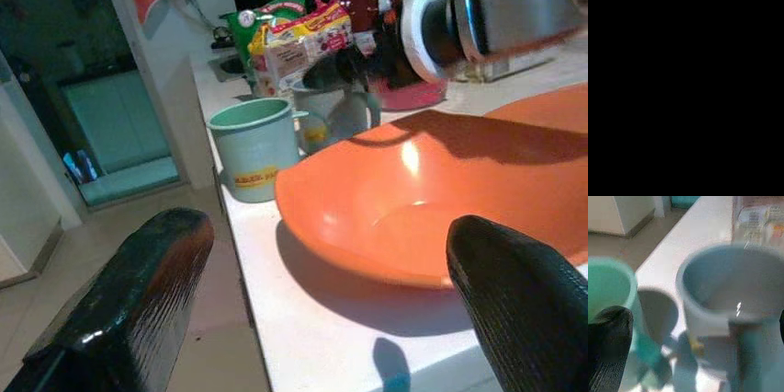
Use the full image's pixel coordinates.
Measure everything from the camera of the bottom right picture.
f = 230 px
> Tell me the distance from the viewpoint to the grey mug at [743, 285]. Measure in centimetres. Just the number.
18.8
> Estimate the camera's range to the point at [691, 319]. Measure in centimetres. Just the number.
13.7
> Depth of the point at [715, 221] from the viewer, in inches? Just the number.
14.3
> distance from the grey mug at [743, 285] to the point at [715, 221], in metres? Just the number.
0.205
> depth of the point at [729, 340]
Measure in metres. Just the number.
0.130
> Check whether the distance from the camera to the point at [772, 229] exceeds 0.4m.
No
